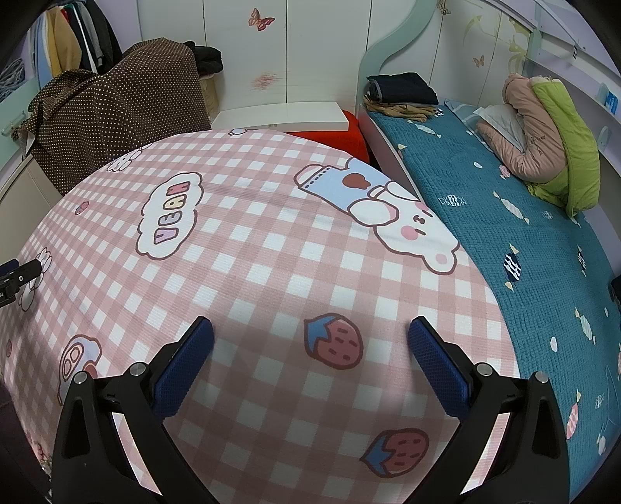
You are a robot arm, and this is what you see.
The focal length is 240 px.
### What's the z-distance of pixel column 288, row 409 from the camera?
~92 millimeters

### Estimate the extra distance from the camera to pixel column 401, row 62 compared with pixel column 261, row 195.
~728 millimeters

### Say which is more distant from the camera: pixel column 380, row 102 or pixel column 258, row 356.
pixel column 380, row 102

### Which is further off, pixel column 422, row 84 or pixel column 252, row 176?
pixel column 422, row 84

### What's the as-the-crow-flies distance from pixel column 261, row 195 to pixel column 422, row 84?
~1164 millimeters

